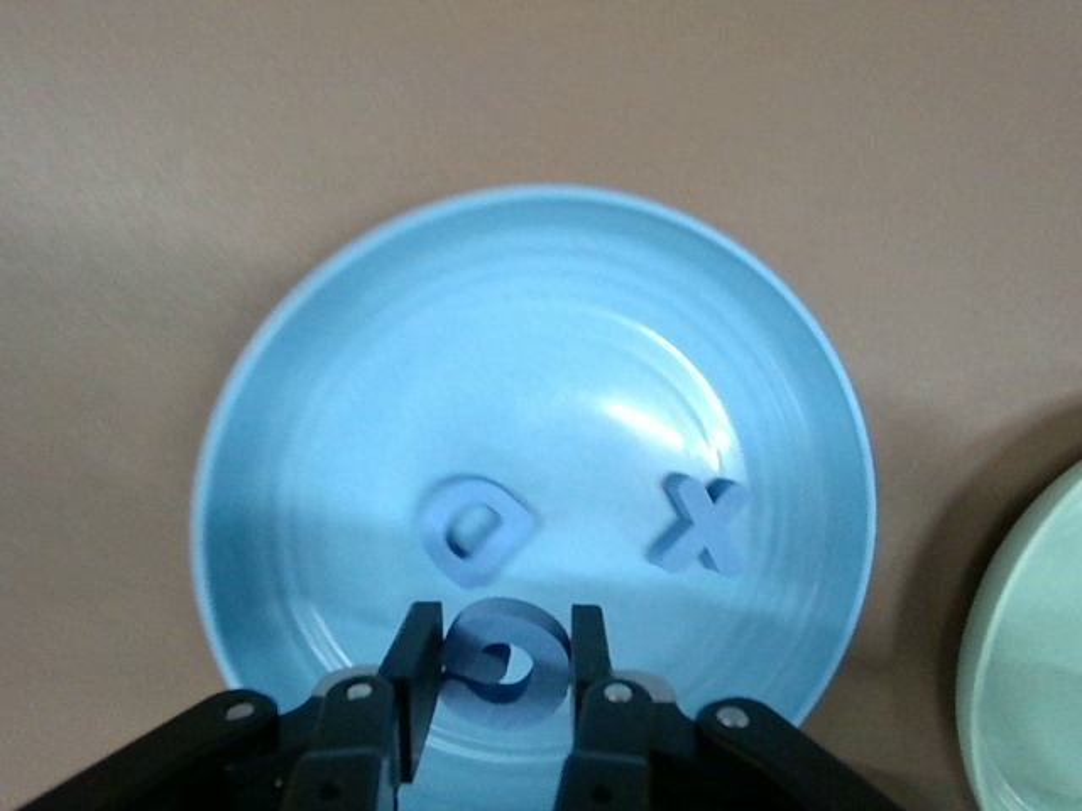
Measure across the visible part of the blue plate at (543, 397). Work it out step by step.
True size ~ 19.4 cm
Edge pixels: (201, 604), (847, 383)
Size in the image = sqrt((847 - 201)**2 + (604 - 383)**2) = 683 px
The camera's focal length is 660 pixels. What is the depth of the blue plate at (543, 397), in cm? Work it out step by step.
Distance from the camera = focal length * true size / size in the image = 660 * 19.4 / 683 = 18.7 cm
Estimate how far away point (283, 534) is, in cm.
19.1
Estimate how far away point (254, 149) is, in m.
0.190
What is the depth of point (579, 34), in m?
0.200
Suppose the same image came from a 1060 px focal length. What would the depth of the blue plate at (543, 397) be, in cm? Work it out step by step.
Distance from the camera = focal length * true size / size in the image = 1060 * 19.4 / 683 = 30.1 cm
